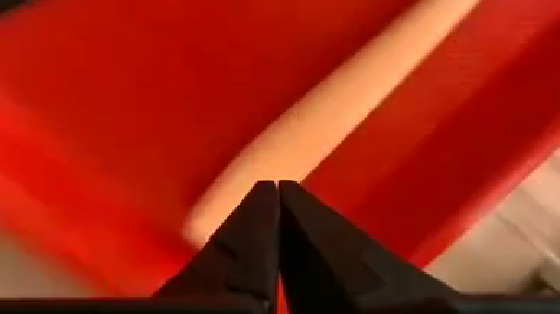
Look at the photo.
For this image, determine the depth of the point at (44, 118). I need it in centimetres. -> Its depth is about 13.2 cm.
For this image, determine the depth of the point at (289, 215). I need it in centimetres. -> Its depth is about 8.7 cm.
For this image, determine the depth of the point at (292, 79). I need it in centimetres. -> Its depth is about 14.6 cm.
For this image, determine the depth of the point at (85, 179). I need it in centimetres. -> Its depth is about 14.2 cm.
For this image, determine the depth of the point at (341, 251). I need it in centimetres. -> Its depth is about 7.3 cm.
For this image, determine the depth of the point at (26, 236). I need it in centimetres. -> Its depth is about 14.3 cm.
